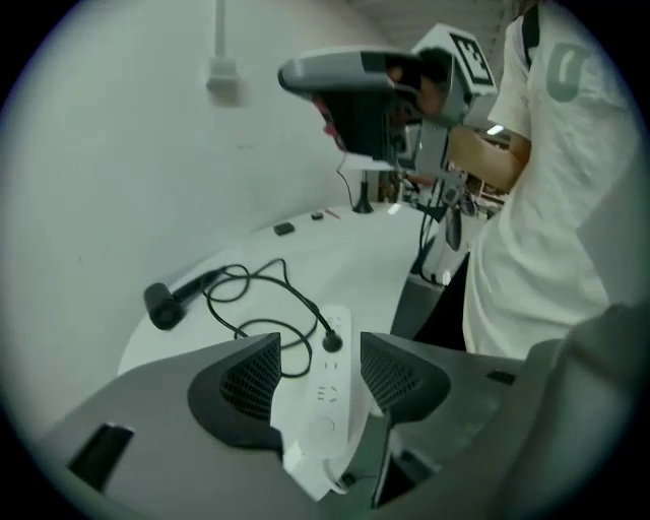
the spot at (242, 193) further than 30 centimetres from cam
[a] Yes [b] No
[a]
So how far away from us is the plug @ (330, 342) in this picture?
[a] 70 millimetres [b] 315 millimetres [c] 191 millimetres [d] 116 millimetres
[c]
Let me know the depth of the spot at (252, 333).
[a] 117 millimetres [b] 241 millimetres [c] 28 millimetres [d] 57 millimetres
[b]
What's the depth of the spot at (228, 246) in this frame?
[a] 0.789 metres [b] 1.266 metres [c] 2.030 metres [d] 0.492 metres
[d]
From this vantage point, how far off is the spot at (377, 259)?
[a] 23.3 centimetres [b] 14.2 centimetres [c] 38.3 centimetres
[c]
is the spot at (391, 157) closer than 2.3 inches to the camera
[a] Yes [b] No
[b]
